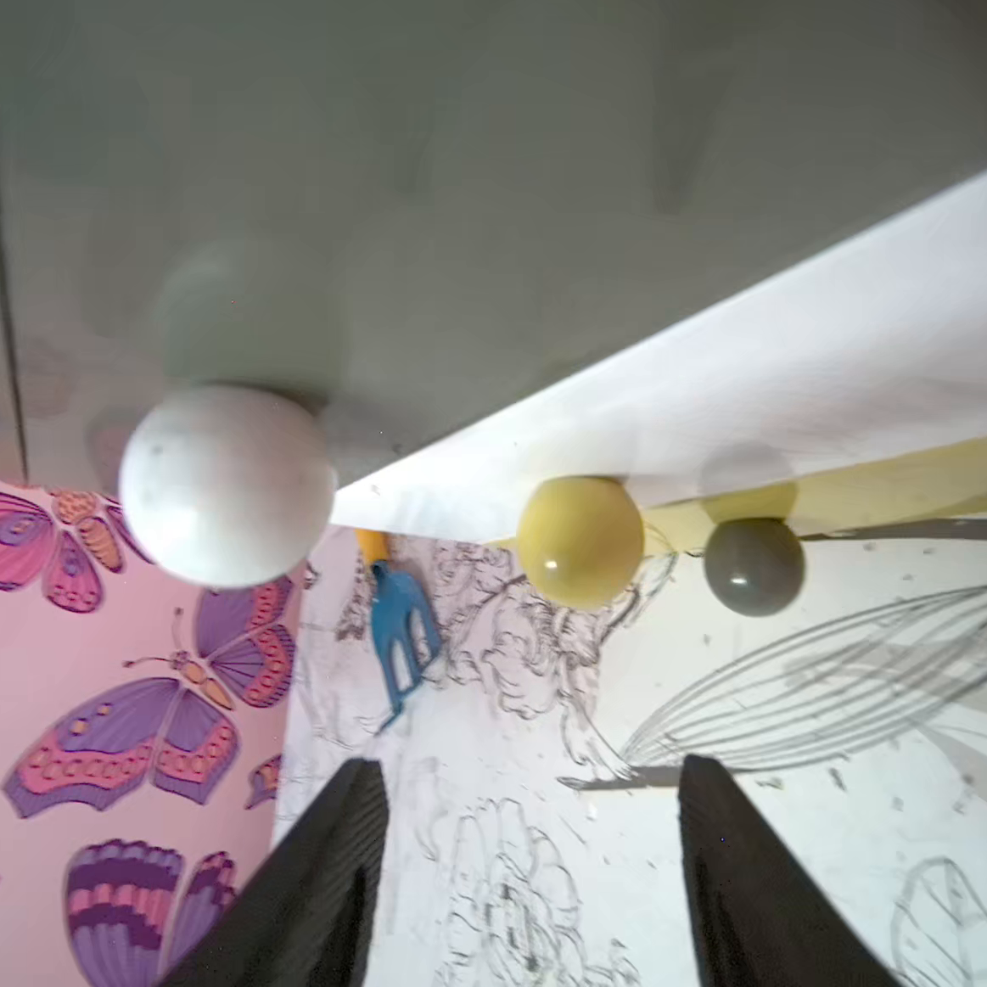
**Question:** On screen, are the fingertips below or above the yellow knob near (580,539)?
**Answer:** below

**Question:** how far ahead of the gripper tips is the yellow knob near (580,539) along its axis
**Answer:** 3.7 centimeters

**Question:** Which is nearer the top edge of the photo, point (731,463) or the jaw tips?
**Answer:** point (731,463)

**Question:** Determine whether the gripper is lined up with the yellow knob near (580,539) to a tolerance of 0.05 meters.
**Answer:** yes

